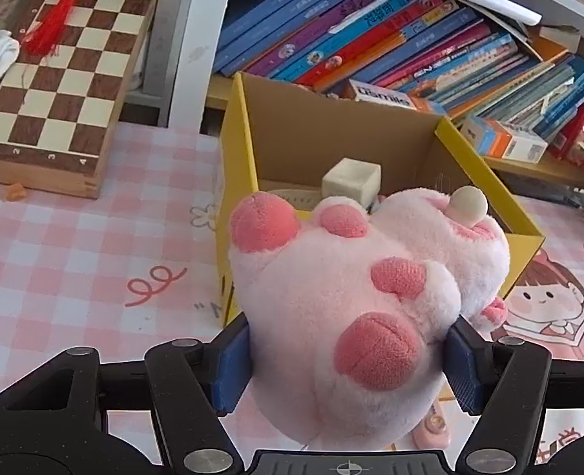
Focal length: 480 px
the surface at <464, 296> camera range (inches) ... 5.3
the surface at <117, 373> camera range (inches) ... 3.7
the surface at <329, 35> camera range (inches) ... 23.4
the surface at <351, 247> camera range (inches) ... 5.2
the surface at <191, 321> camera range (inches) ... 14.0
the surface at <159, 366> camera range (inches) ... 3.7
